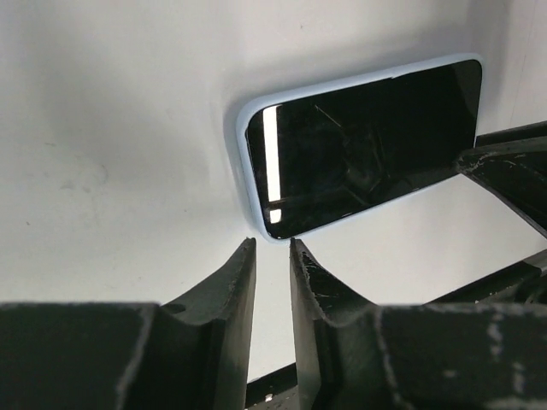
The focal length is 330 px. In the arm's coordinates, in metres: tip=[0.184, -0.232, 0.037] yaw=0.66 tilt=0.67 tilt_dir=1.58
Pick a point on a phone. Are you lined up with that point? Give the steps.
Phone: at (331, 149)
Spot straight below the gripper: (246, 219)
Gap right in the image ≈ 0.042 m
Gap up in the image ≈ 0.035 m
Image right, in the arm's axes = (cos(yaw), sin(yaw)) = (cos(0.66), sin(0.66)) = (0.790, 0.613)
Image up, in the arm's axes = (-sin(yaw), cos(yaw)) = (-0.613, 0.790)
Move = gap right × image right + gap up × image up = 0.042 × (0.790, 0.613) + 0.035 × (-0.613, 0.790) = (0.012, 0.053) m
New position = tip + move = (0.184, -0.232) + (0.012, 0.053) = (0.196, -0.179) m
Length of the move = √(0.012² + 0.053²) = 0.054 m
Lined up (within 0.02 m)? 0.054 ≥ 0.02, so no
